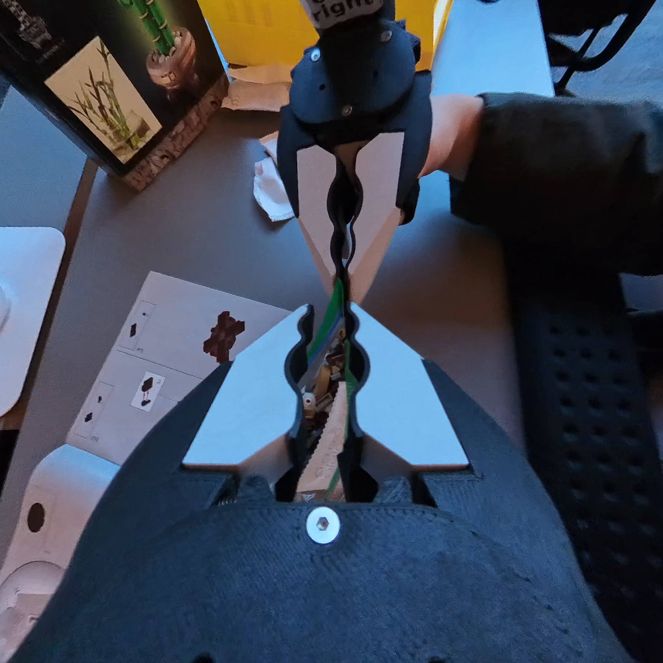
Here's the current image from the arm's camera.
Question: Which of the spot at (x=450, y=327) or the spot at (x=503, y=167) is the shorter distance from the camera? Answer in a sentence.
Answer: Between the spot at (x=450, y=327) and the spot at (x=503, y=167), the lens is nearest to the spot at (x=503, y=167).

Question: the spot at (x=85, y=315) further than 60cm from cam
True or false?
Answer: false

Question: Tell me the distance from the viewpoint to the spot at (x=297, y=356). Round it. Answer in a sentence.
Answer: The distance between the camera and the spot at (x=297, y=356) comes out to 10cm.

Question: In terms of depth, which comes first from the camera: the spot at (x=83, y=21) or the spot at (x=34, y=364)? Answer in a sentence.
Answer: Looking at the spot at (x=83, y=21) and the spot at (x=34, y=364), the camera sits closer to the spot at (x=83, y=21).

